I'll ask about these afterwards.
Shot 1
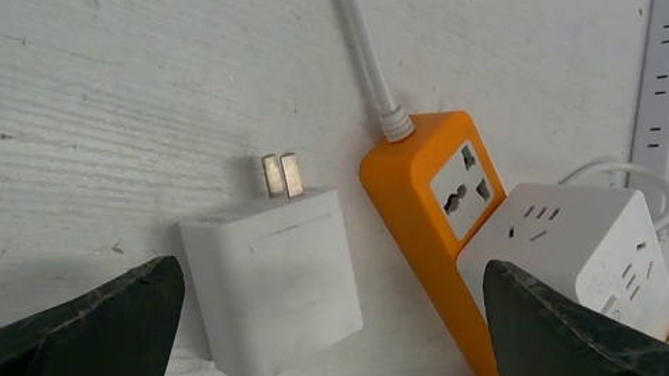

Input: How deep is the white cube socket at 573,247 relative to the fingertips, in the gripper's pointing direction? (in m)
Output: 0.042 m.
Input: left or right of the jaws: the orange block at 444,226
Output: Right.
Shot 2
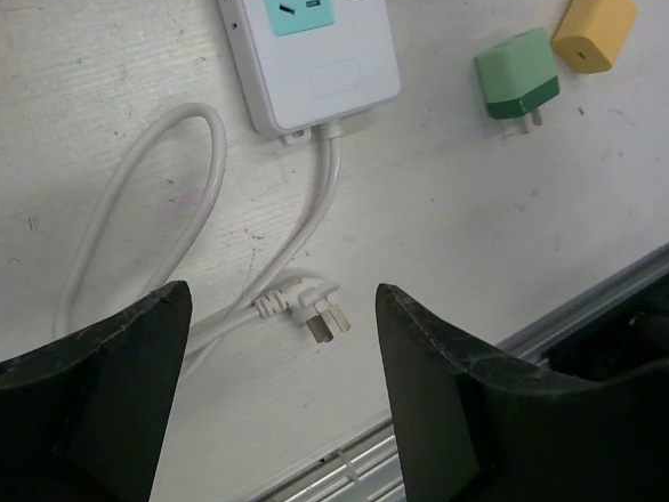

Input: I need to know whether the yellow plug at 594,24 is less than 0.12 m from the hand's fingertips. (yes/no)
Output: No.
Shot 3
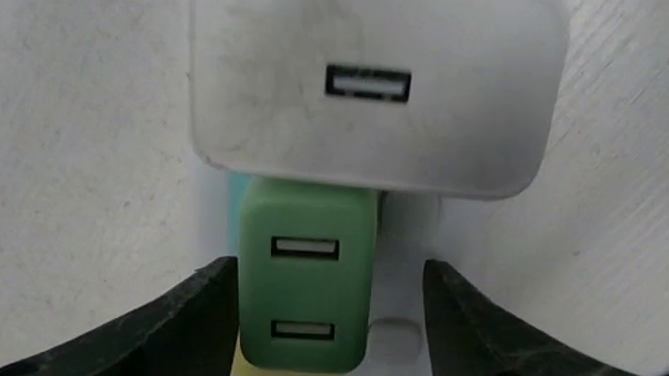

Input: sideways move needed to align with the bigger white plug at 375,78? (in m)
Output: 0.009 m to the right.
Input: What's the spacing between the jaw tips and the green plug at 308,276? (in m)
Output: 0.045 m.
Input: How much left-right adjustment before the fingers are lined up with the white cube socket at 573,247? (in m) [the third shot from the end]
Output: 0.090 m to the right.
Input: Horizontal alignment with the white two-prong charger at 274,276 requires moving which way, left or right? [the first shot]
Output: Left.
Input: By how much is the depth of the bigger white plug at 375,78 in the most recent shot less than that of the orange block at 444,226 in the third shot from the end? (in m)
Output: 0.159 m.
